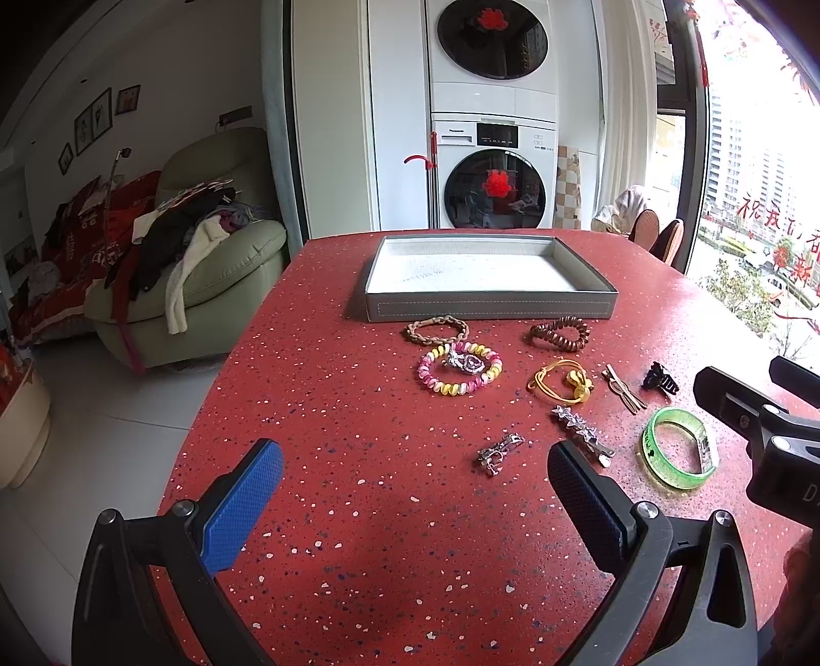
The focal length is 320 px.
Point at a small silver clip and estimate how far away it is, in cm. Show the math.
Position in the image: (500, 452)
Edges: (482, 469), (510, 433)
Size in pixels = sqrt((510 - 482)^2 + (469 - 433)^2) = 46 px
True size ≈ 2.9 cm
Depth = focal length * true size / size in pixels = 320 * 2.9 / 46 = 20.2 cm
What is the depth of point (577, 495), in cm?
8.1
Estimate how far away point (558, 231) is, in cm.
62.5
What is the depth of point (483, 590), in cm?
12.8
